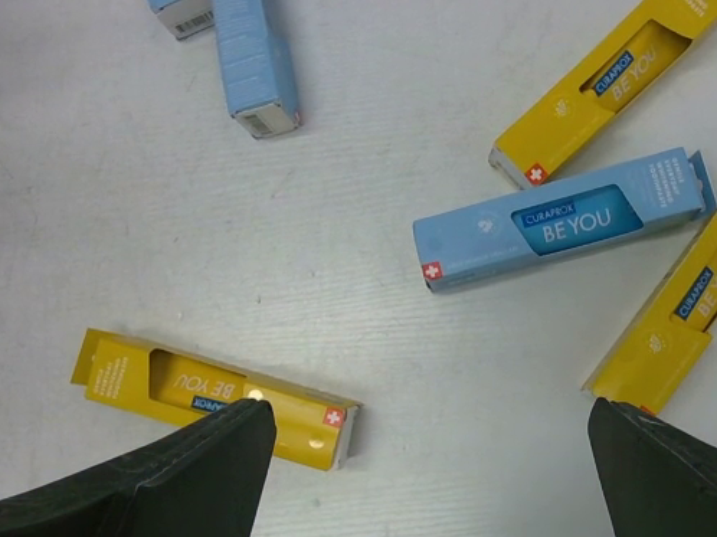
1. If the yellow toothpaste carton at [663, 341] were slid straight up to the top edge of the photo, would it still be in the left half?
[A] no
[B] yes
[A] no
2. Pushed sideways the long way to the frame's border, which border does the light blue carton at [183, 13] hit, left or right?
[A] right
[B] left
[A] right
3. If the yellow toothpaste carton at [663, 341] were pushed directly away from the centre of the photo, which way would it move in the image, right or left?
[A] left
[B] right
[B] right
